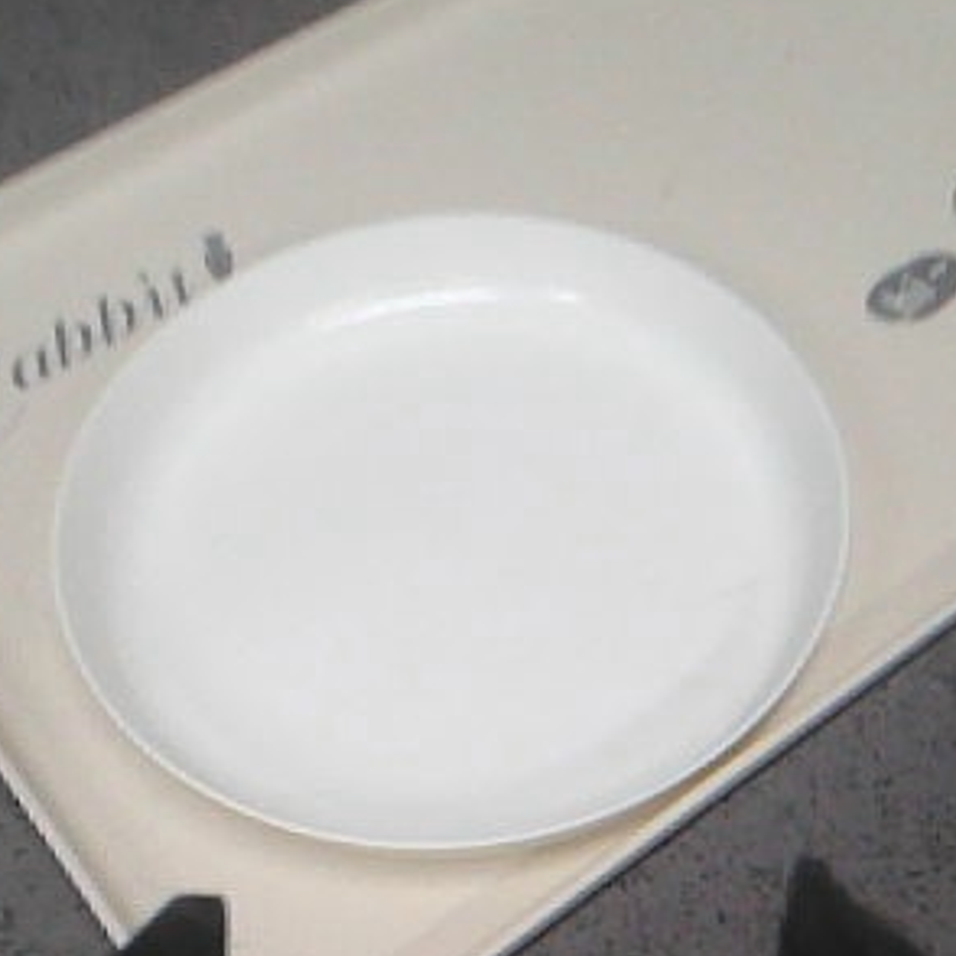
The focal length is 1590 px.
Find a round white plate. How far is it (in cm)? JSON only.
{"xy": [453, 534], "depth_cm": 38.0}
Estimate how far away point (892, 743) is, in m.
0.348
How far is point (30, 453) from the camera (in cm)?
40.7
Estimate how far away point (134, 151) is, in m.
0.463
